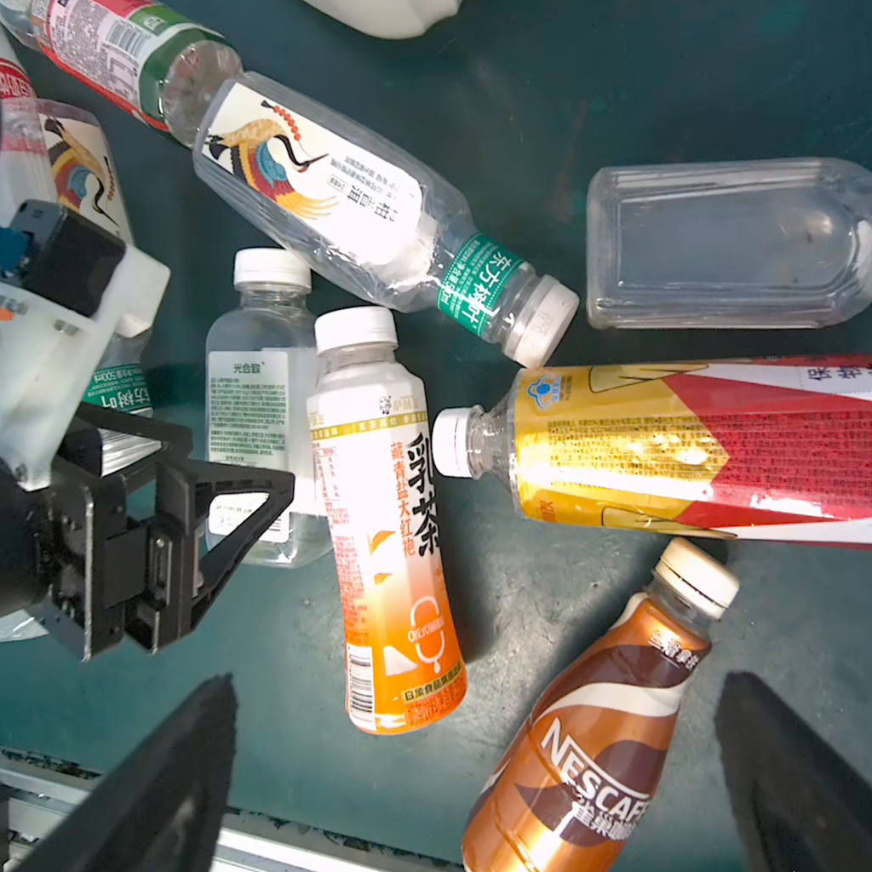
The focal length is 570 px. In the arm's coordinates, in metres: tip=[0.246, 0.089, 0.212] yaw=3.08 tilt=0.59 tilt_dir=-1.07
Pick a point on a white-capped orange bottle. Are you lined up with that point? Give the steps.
White-capped orange bottle: at (369, 404)
Spot straight below the gripper: (580, 520)
Error right in the picture: about -0.097 m
Error up in the picture: about 0.043 m
Picture right, in the arm's axes = (cos(yaw), sin(yaw)) = (cos(3.08), sin(3.08)) = (-0.998, 0.062)
Picture up, in the arm's axes = (-sin(yaw), cos(yaw)) = (-0.062, -0.998)
Move = error right * picture right + error up * picture up = -0.097 * (-0.998, 0.062) + 0.043 * (-0.062, -0.998) = (0.094, -0.049) m
Goal = tip + move = (0.246, 0.089) + (0.094, -0.049) = (0.340, 0.040) m
Length of the move = sqrt(0.094^2 + (-0.049)^2) = 0.106 m
Lined up (within 0.02 m)? 0.106 >= 0.02, so no
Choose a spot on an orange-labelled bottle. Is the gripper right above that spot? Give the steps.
Orange-labelled bottle: at (567, 794)
Spot straight below the gripper: (580, 520)
Error right in the picture: about -0.006 m
Error up in the picture: about -0.105 m
Picture right, in the arm's axes = (cos(yaw), sin(yaw)) = (cos(3.08), sin(3.08)) = (-0.998, 0.062)
Picture up, in the arm's axes = (-sin(yaw), cos(yaw)) = (-0.062, -0.998)
Move = error right * picture right + error up * picture up = -0.006 * (-0.998, 0.062) + (-0.105) * (-0.062, -0.998) = (0.012, 0.104) m
Goal = tip + move = (0.246, 0.089) + (0.012, 0.104) = (0.258, 0.193) m
Length of the move = sqrt(0.012^2 + 0.104^2) = 0.105 m
Lined up (within 0.02 m)? 0.105 >= 0.02, so no
